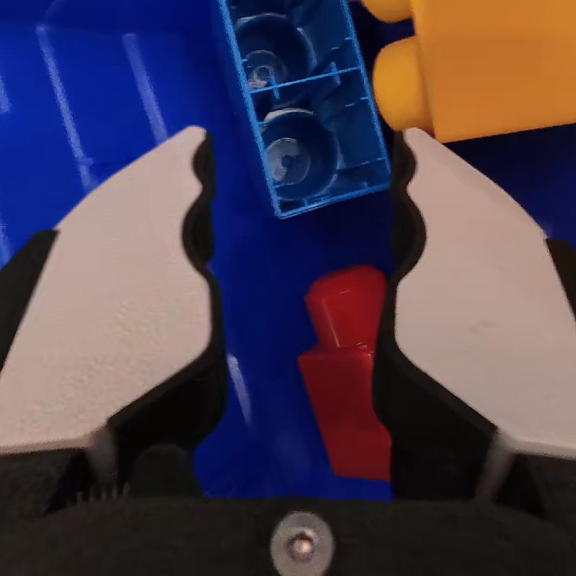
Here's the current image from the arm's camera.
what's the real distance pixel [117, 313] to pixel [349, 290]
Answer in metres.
0.094
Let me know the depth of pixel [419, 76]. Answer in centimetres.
12.2
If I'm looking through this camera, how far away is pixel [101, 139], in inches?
5.9
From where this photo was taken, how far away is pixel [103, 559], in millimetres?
56
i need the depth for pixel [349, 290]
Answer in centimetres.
16.4
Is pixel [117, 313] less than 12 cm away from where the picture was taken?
yes
